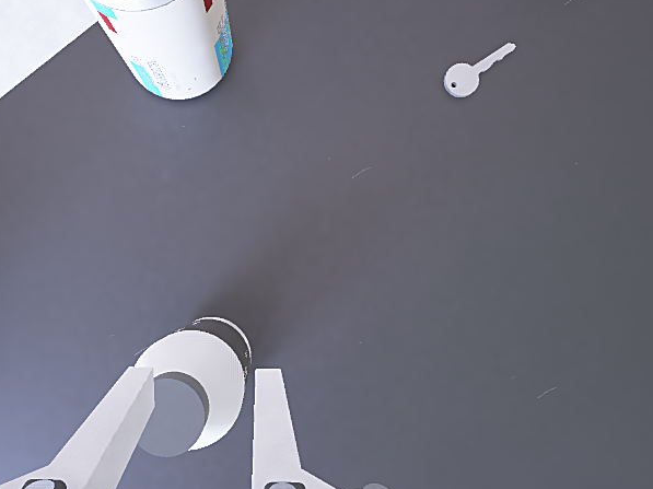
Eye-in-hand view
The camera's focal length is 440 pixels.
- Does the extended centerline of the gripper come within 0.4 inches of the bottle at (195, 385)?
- no
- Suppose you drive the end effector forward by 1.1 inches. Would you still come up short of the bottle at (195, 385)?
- yes
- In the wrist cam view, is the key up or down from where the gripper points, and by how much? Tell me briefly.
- 5.1 inches up.
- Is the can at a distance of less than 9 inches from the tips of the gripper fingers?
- yes
